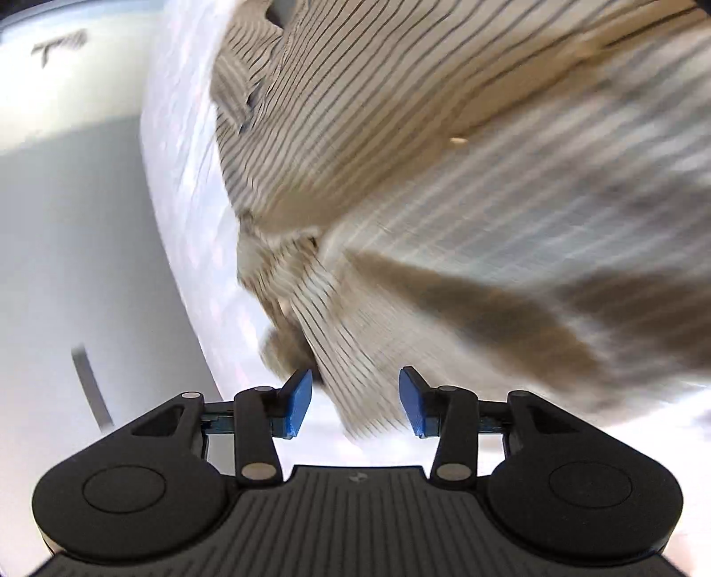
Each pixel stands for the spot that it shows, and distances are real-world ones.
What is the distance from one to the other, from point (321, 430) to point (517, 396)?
0.361m

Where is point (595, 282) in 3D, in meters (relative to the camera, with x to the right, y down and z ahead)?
(0.114, -0.008, 0.130)

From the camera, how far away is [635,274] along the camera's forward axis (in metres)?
0.113

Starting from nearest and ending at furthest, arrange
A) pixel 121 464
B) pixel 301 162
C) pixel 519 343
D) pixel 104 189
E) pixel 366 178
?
pixel 121 464, pixel 519 343, pixel 366 178, pixel 301 162, pixel 104 189

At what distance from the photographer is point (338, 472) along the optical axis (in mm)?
59

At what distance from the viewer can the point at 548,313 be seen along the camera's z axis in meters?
0.155

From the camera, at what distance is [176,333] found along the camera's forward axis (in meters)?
1.593

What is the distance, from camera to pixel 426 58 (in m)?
0.154

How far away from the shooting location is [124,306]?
146.9 cm

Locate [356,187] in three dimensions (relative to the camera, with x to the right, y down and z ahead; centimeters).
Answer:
(-0.1, -8.0, 23.1)

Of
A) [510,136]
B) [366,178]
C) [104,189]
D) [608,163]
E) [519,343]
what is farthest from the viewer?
[104,189]

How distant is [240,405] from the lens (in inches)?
3.65

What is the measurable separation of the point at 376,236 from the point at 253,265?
22.7 cm

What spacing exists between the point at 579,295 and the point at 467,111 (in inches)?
4.43

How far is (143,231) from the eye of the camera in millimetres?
1608

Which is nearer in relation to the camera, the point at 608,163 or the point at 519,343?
the point at 608,163

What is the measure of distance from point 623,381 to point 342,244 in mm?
215

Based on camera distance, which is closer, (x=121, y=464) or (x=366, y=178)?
(x=121, y=464)

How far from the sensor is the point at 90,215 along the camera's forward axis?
1.435 metres

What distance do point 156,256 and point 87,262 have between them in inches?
17.11

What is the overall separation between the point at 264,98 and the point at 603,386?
365 mm

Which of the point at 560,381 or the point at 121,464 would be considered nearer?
the point at 121,464

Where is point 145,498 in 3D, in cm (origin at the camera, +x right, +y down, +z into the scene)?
(-3.9, 3.7, 4.3)
